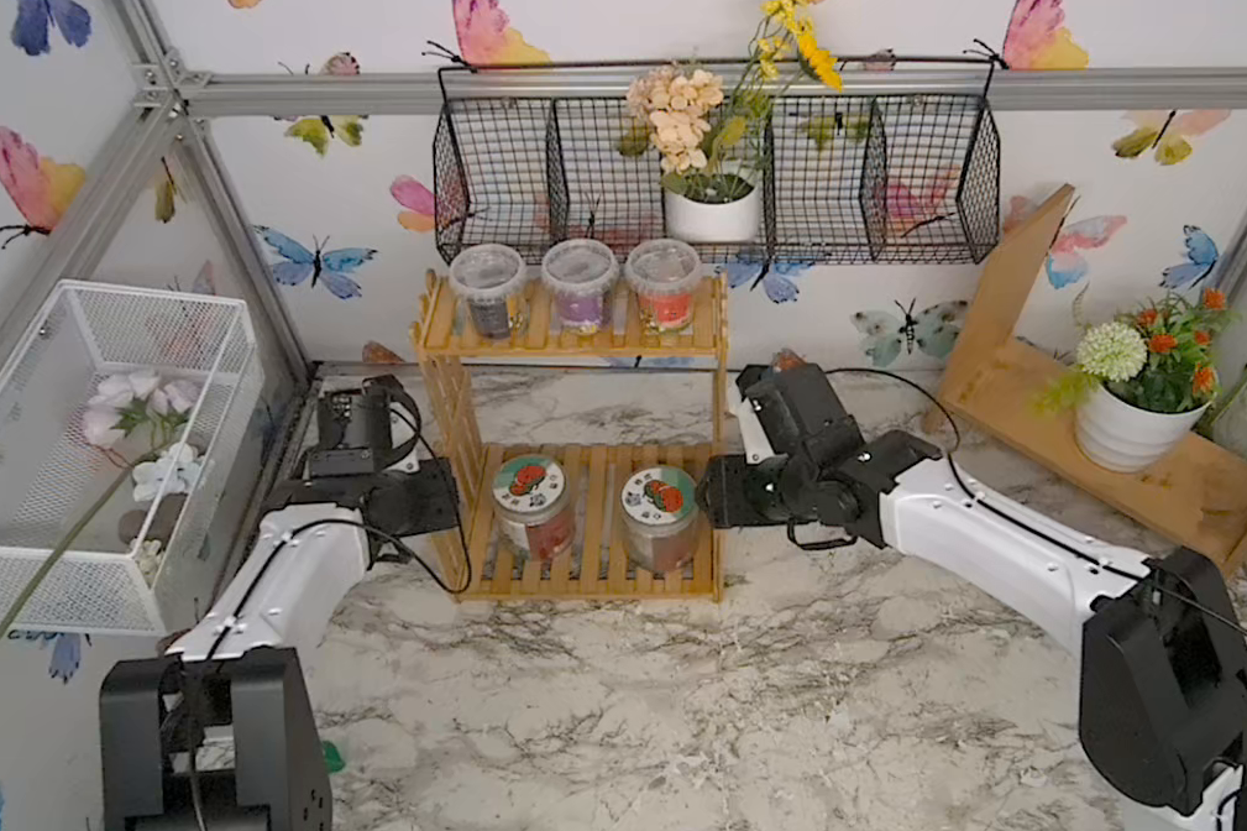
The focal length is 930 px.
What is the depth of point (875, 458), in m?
0.691
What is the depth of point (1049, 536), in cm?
58.1
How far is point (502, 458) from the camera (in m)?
1.118
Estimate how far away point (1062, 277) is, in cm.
115.3
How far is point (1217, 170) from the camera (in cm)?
103.6
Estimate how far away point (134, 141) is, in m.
0.889
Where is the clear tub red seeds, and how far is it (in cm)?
(658, 270), 84.7 cm
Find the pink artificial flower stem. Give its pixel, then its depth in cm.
(131, 414), 75.5 cm
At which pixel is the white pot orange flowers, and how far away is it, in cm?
(1138, 390), 98.4 cm
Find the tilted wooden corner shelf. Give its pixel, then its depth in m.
(1213, 502), 1.005 m
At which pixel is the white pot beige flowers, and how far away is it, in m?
(711, 140), 0.879 m
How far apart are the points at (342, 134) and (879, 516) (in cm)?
73.7
